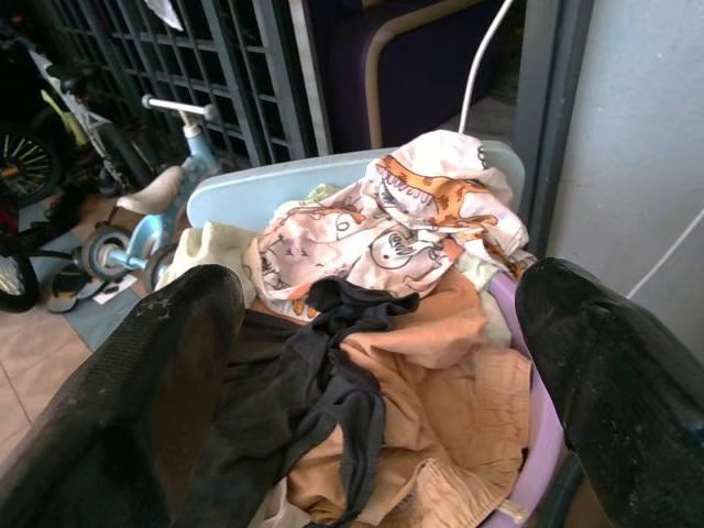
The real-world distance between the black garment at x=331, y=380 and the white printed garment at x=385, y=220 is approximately 18 cm.
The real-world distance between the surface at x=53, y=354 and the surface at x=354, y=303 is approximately 121 cm.
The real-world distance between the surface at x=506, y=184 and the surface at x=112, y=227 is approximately 128 cm.
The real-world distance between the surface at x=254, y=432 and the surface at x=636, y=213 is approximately 78 cm.
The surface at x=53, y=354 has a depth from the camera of 122 cm.
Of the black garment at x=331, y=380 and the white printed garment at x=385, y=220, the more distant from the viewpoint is the white printed garment.
